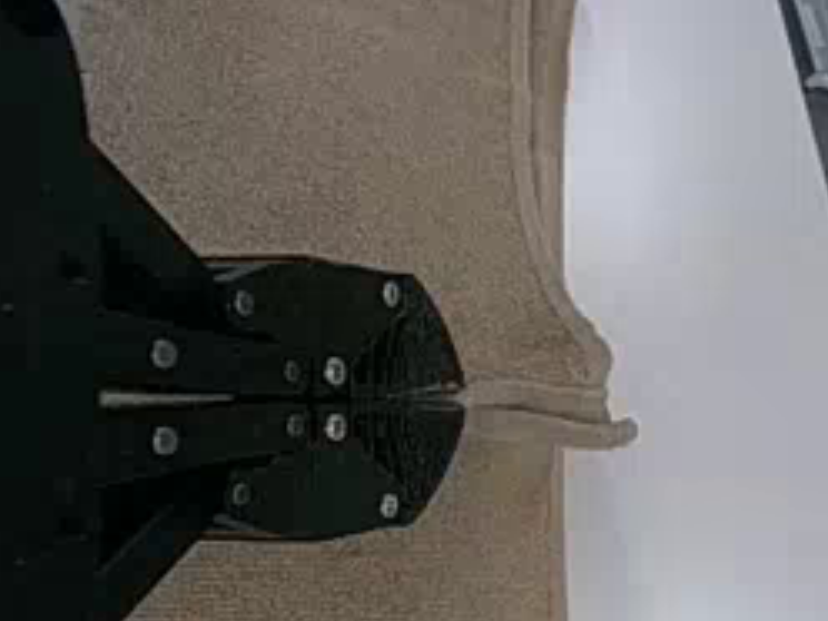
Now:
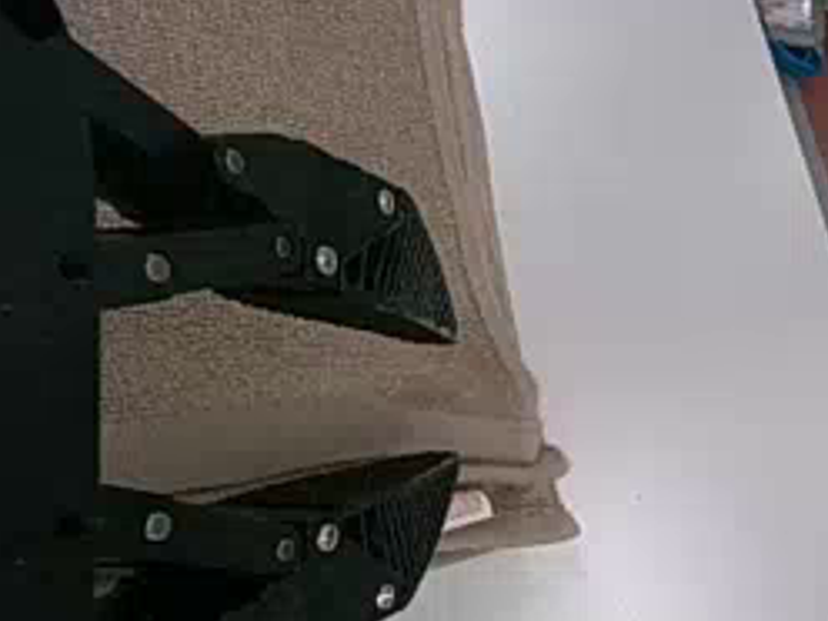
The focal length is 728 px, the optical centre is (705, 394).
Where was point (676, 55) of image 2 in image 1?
[787, 451]
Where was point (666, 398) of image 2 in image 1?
out of view
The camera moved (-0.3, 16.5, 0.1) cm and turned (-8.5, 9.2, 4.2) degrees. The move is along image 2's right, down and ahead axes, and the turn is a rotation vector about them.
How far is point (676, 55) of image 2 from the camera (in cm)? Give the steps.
Match in image 1: (787, 451)
Lens distortion: small
With the camera's turn undone = (787, 451) rotated by (8.5, -9.2, -4.2) degrees = (670, 341)
Disparity in y = 341 - 55 = 286 px
Pixels from centre = 341 - 394 = -53 px
Depth = (focal length * move down - pixels from centre * move ahead) / disparity = (728 * 16.5 - (-53) * 0.1) / 286 = (12012 - (-5.3)) / 286 = 12017.3 / 286 = 42.0 cm
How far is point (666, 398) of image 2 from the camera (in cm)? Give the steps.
Match in image 1: out of view, so can't triangulate
Depth ~ 34.1 cm
